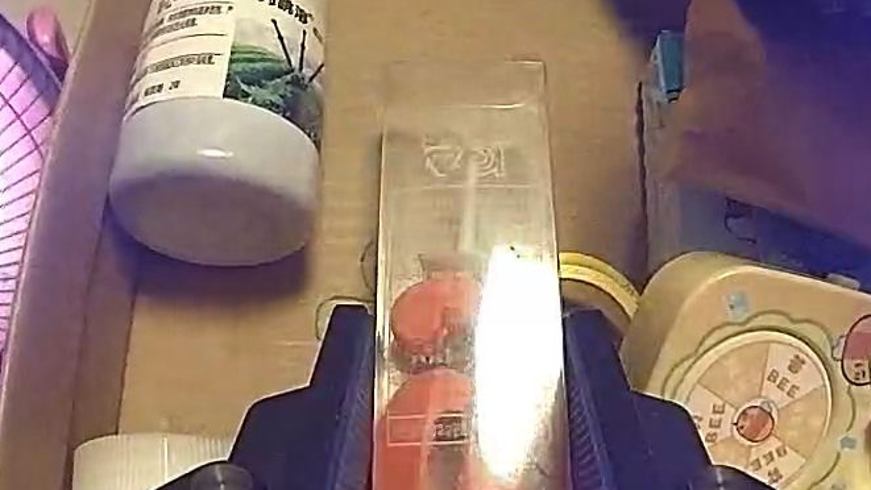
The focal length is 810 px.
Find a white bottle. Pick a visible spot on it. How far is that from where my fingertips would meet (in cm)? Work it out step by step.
Where the fingertips would meet: pixel (462, 355), depth ≈ 13.1 cm
White bottle: pixel (212, 177), depth ≈ 11.4 cm
Forward = object depth − fingertip depth = 11.4 − 13.1 = -1.7 cm
Right of the fingertips ≈ -3.6 cm
Down from the fingertips ≈ -3.0 cm
Distance = √(forward² + right² + down²) = √((-1.7)² + (-3.6)² + (-3.0)²) = 5.0 cm
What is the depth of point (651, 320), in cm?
11.0
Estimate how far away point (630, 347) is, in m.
0.11
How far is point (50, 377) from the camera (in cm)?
9.9
